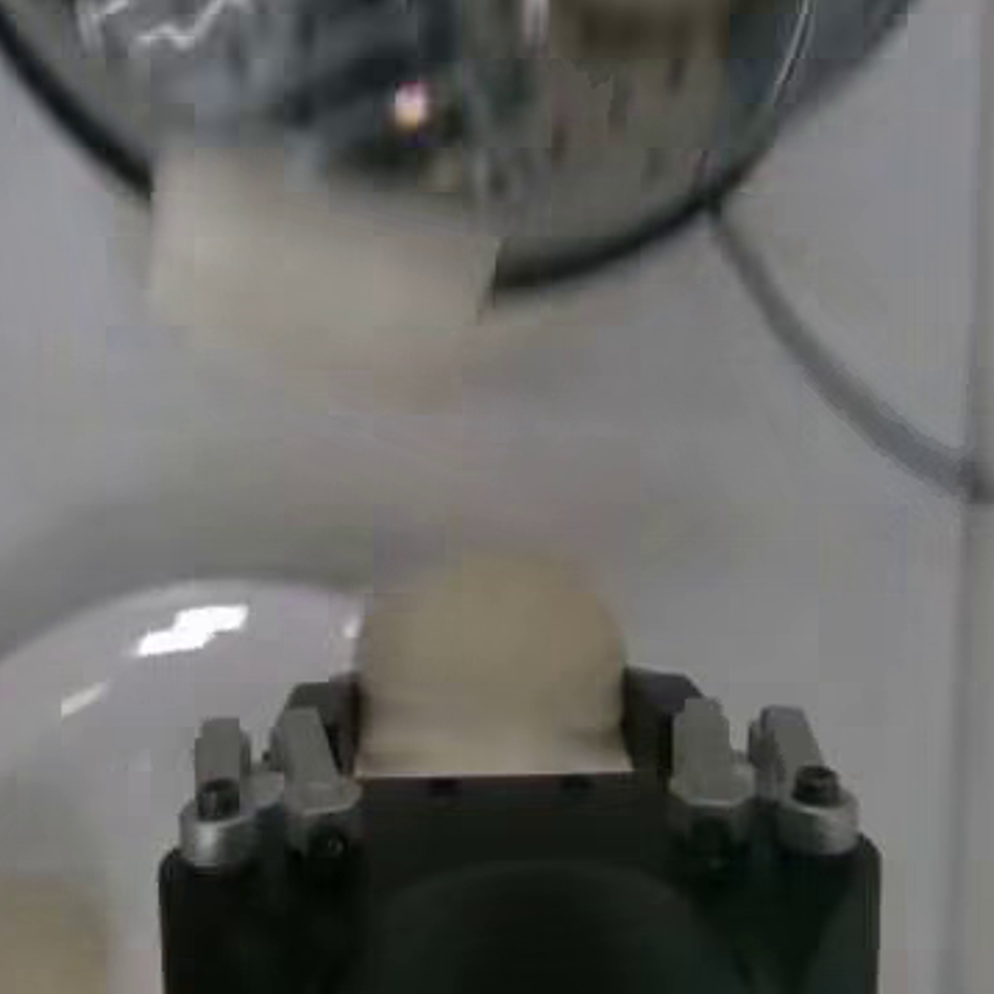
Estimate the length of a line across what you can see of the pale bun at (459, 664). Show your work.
Actual span: about 6.6 cm
Edge pixels: (357, 664), (622, 664)
Apparent span = 622 - 357 = 265 px
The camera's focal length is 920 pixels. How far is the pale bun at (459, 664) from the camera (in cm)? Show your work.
Depth = focal length * actual span / apparent span = 920 * 6.6 / 265 = 22.9 cm
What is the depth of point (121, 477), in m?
0.401
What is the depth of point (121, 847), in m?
0.378
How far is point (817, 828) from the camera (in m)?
0.155
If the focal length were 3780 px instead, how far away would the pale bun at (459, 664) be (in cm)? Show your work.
Depth = focal length * actual span / apparent span = 3780 * 6.6 / 265 = 94.1 cm
